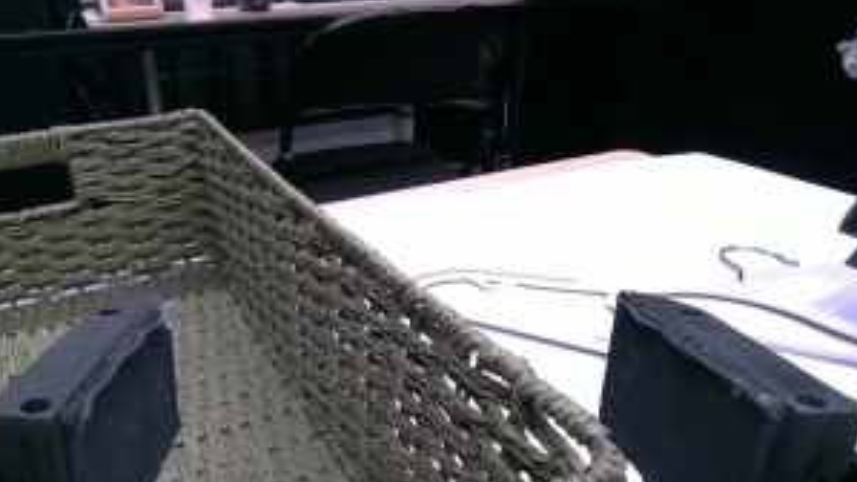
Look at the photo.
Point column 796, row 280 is 0.0 inches above the table.
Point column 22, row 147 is 3.9 inches above the table.
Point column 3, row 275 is 0.7 inches above the table.
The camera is 8.4 inches above the table.
